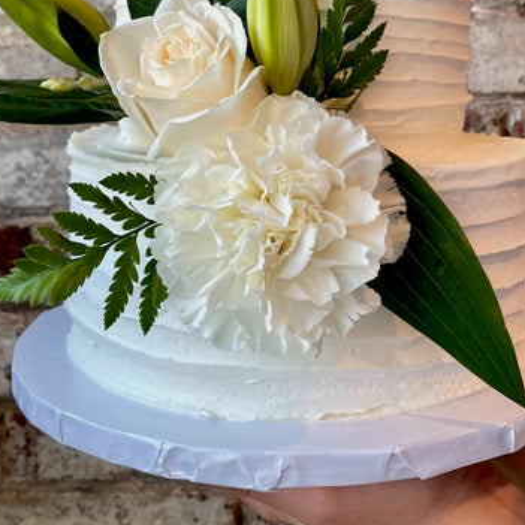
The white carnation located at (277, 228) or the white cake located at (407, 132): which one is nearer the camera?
the white carnation
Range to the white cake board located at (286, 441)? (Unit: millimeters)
approx. 519 millimeters
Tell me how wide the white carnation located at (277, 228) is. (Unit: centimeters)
approx. 9.8 centimeters
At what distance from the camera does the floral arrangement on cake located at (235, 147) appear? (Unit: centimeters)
approx. 48.6 centimeters
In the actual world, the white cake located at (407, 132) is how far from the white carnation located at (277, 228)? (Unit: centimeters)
approx. 12.4 centimeters
